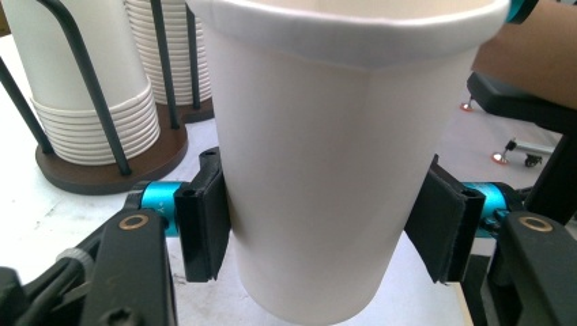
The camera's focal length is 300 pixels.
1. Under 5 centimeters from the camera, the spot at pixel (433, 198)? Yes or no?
no
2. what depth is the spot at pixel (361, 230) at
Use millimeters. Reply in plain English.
The spot at pixel (361, 230) is at a depth of 72 millimeters.
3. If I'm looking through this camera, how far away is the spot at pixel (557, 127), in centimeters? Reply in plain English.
The estimated depth of the spot at pixel (557, 127) from the camera is 29.1 centimeters.
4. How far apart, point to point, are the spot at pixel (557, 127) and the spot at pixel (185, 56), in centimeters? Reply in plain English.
Measured in 3D, the distance from the spot at pixel (557, 127) to the spot at pixel (185, 56) is 36.3 centimeters.
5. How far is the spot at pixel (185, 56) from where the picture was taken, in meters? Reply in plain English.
The distance between the lens and the spot at pixel (185, 56) is 0.258 meters.
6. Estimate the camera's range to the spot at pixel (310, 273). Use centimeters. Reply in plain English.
From where the picture was taken, the spot at pixel (310, 273) is about 8.1 centimeters away.
